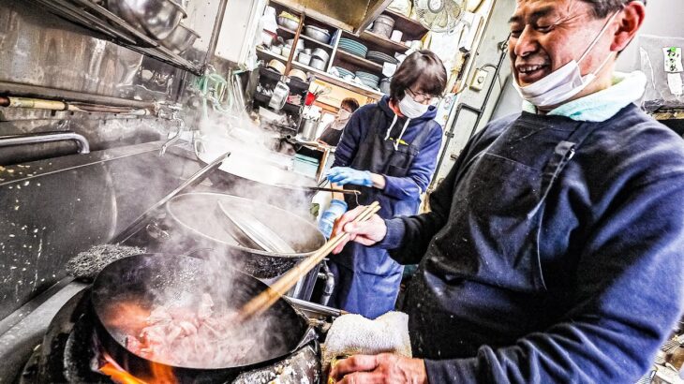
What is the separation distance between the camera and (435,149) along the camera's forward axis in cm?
312

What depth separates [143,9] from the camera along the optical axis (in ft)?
3.45

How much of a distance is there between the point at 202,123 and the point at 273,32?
3.23 m

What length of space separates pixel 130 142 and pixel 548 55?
2.30m

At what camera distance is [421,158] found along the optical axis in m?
3.06

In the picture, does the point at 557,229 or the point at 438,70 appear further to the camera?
the point at 438,70

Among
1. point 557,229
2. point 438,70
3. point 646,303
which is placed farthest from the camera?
point 438,70

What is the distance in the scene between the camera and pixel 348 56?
262 inches

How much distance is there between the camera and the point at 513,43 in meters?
1.34

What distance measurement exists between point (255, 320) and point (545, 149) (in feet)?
4.25

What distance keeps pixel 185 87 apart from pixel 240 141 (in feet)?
3.25

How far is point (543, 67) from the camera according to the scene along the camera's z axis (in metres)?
1.21

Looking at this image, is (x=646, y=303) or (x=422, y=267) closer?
(x=646, y=303)

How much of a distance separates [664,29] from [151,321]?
19.6 feet

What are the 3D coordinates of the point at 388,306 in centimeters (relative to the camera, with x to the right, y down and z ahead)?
(47, 117, 320)

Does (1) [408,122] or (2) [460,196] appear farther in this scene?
(1) [408,122]

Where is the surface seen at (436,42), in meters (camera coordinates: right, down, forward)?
(2.04, -3.23, 6.77)

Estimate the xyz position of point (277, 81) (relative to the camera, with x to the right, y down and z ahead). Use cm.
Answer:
(-108, -187, 527)

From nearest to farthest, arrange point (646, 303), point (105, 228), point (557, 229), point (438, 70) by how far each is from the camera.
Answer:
point (646, 303) → point (557, 229) → point (105, 228) → point (438, 70)

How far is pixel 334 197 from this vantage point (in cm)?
331

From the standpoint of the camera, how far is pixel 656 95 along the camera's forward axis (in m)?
3.71

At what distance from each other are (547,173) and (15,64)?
1884 millimetres

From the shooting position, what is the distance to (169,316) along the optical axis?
3.81ft
